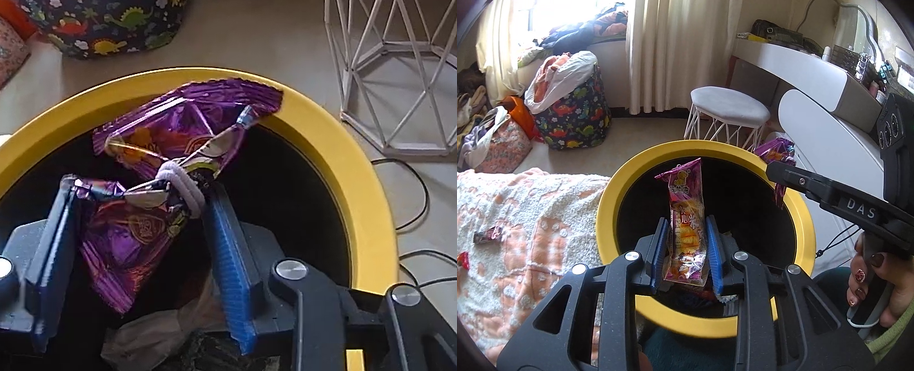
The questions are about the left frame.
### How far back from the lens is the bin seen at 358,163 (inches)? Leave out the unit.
7.1

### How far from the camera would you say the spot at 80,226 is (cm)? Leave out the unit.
10.9

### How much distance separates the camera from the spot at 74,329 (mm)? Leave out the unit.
317

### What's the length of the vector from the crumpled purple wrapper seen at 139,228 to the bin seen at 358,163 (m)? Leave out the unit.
0.111

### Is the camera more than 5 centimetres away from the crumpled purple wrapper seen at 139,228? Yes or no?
yes

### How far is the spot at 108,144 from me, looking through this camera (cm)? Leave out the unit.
11.9

